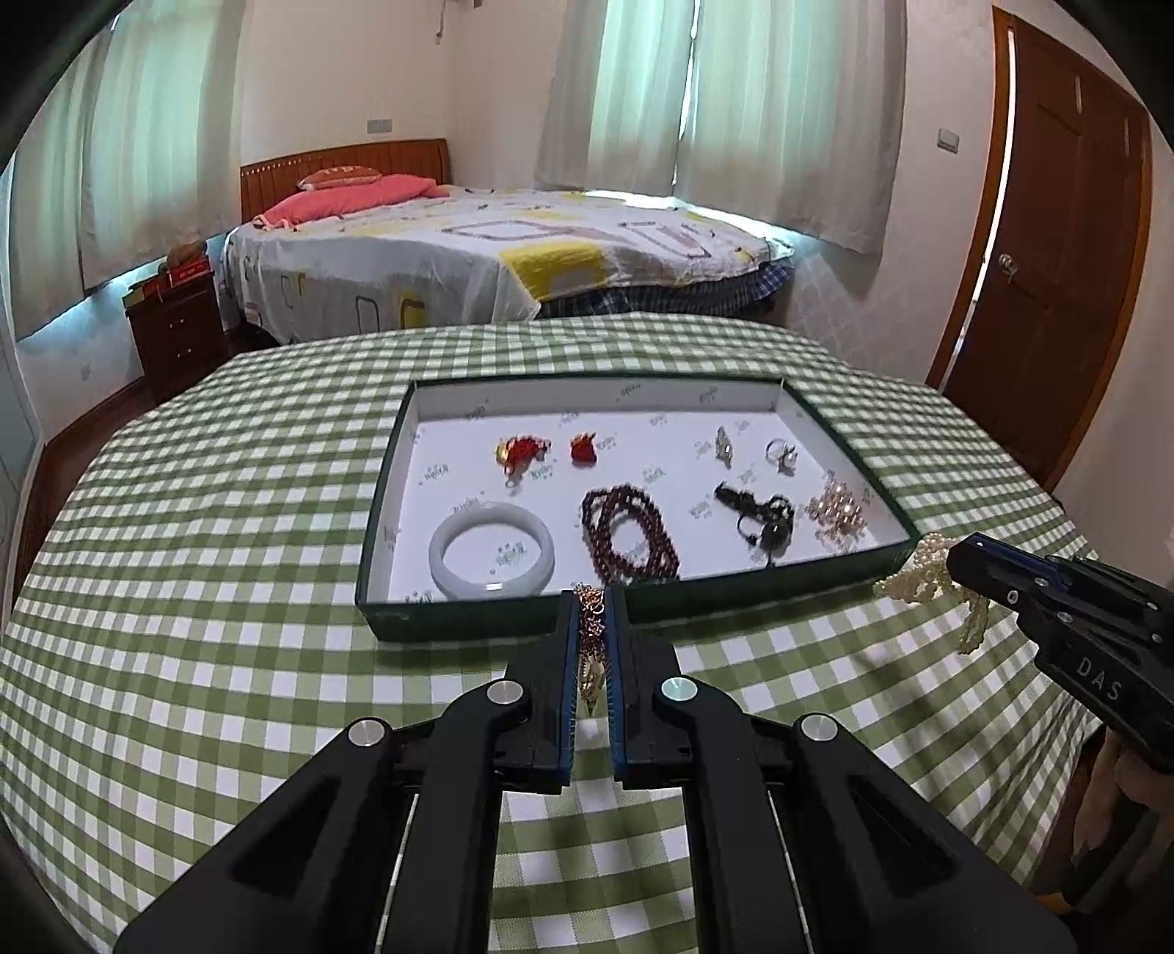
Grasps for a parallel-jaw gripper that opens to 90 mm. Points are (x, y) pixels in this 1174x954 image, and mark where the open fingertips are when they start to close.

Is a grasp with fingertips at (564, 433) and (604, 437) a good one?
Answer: No

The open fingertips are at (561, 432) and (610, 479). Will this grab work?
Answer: Yes

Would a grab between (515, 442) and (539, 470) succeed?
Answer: Yes

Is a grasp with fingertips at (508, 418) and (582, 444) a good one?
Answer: No

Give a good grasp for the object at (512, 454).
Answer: [[477, 443], [555, 473]]

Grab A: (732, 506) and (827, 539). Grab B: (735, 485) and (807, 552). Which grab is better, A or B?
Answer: B

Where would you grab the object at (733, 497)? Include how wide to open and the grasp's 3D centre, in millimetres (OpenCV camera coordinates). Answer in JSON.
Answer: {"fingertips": [[758, 498], [790, 555]], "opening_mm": 52, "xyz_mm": [119, 23, 279]}

